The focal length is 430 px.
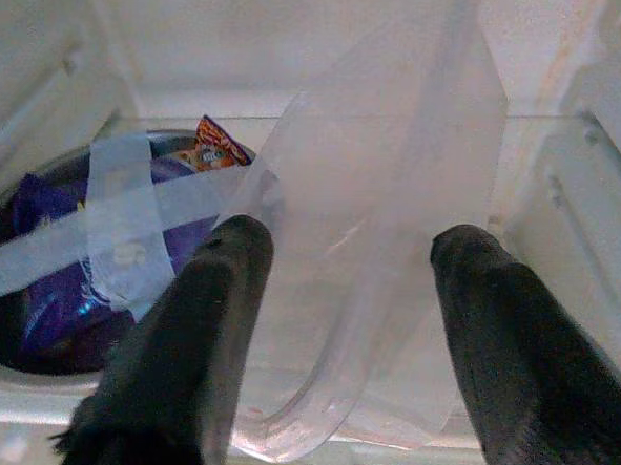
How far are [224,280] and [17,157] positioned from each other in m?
0.266

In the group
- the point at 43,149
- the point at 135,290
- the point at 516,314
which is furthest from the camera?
the point at 43,149

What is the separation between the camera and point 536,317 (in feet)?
0.207

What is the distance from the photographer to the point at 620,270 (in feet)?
0.832

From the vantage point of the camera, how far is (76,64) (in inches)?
12.52

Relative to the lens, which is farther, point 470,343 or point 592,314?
point 592,314

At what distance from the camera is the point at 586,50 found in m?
0.291

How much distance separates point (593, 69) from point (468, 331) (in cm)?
30.2

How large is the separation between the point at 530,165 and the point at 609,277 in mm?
131

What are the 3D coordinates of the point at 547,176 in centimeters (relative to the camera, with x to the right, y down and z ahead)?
(19.3, -4.5, 34.2)

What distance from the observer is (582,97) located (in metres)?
0.300

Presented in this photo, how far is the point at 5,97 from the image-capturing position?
25.9 cm

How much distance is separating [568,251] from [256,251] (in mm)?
307

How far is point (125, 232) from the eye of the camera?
9.01 inches

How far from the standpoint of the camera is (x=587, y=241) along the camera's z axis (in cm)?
29.2

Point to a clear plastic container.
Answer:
(387, 217)

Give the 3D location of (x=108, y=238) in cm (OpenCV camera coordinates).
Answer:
(-10.9, 0.3, 22.8)

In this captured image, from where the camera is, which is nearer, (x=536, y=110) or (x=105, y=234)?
(x=105, y=234)
